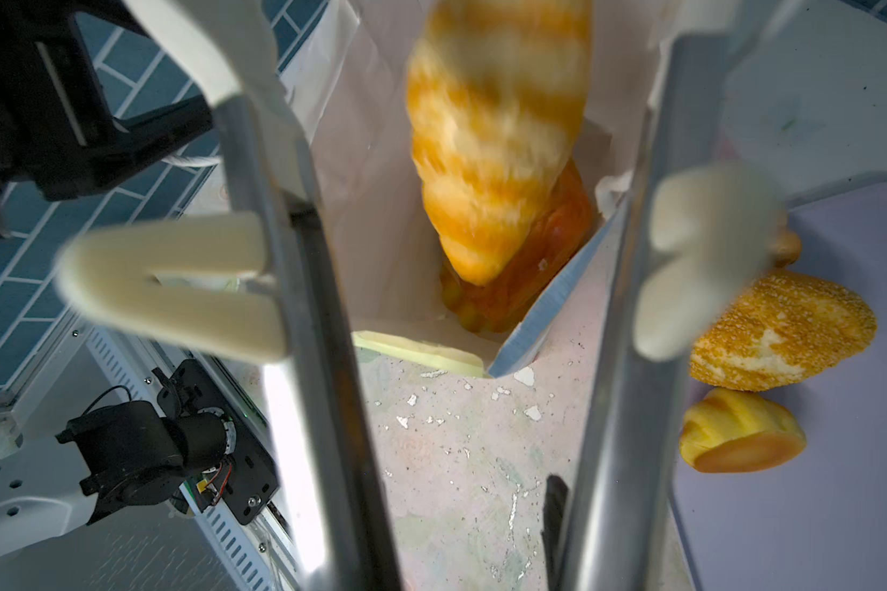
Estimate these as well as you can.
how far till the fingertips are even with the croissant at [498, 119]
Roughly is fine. About 9 cm, forward only.
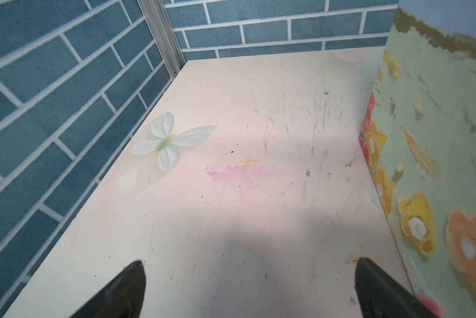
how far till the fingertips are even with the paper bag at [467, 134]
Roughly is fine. About 3 cm, forward only.
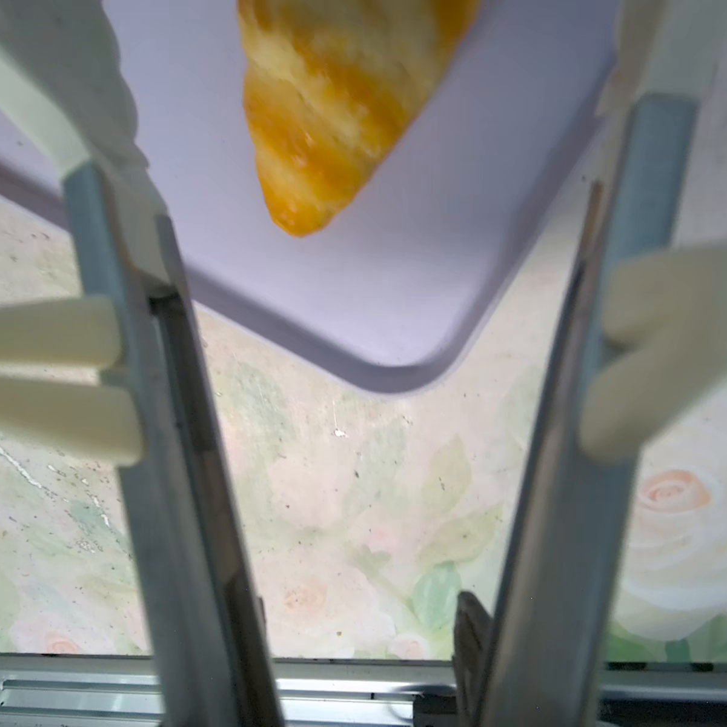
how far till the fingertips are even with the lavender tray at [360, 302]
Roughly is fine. About 11 cm, forward only.
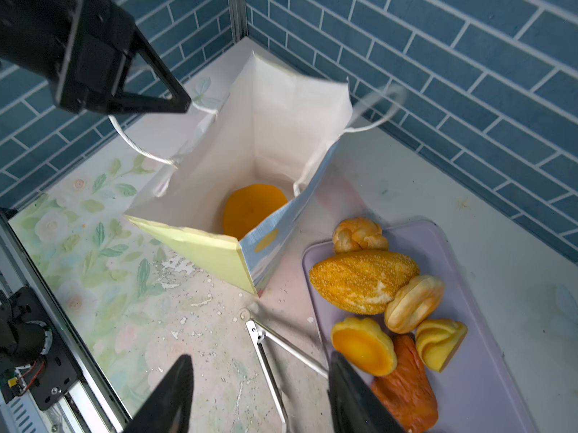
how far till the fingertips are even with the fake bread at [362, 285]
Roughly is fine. About 22 cm, forward only.
